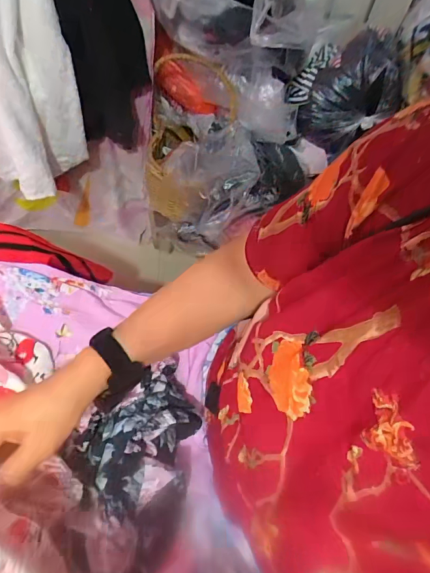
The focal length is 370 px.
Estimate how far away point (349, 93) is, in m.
0.708
